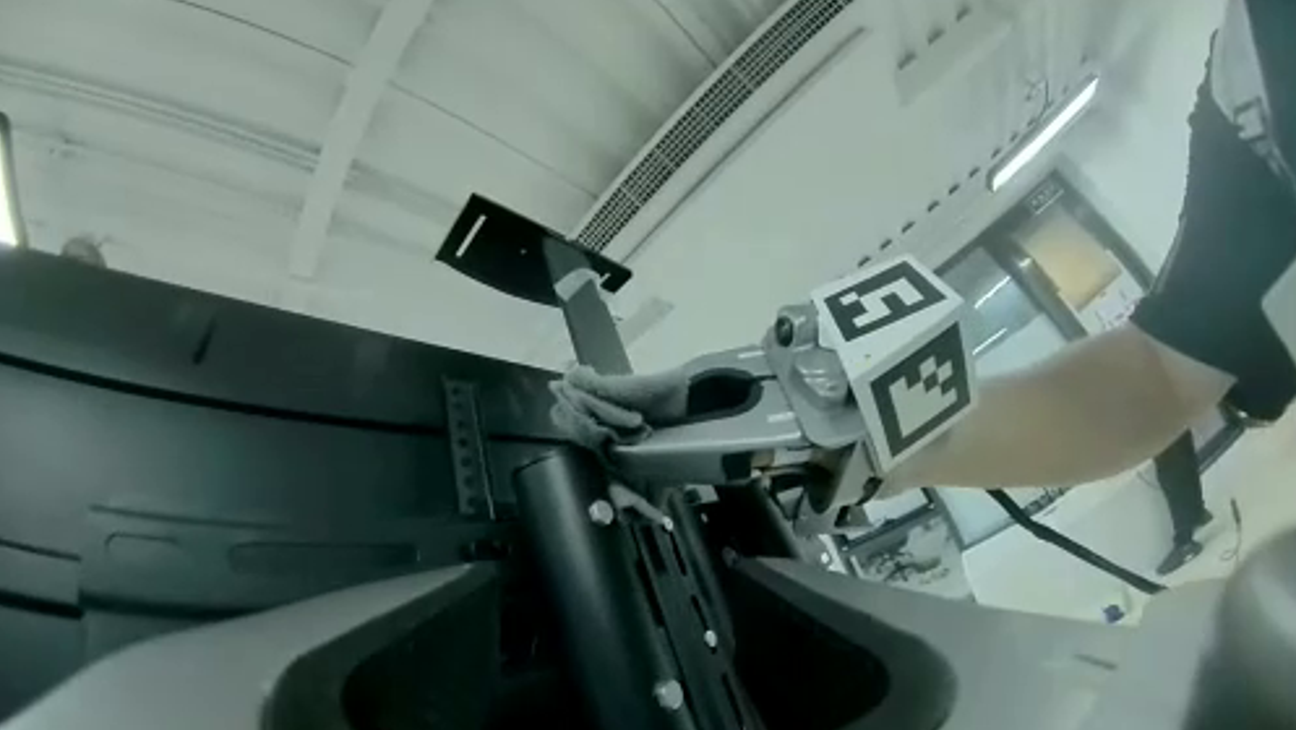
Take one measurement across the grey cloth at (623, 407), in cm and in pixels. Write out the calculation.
Real span ≈ 7.2 cm
Edges: (553, 404), (685, 411)
Span in pixels = √((685 − 553)² + (411 − 404)²) = 132 px
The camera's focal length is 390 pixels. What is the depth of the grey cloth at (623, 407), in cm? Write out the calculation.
Distance from the camera = focal length × real span ÷ span in pixels = 390 × 7.2 ÷ 132 = 21.3 cm
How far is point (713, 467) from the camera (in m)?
0.200
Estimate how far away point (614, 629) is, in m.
0.162
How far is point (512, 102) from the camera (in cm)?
122.7
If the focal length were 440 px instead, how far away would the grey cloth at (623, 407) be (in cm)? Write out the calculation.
Distance from the camera = focal length × real span ÷ span in pixels = 440 × 7.2 ÷ 132 = 24.0 cm
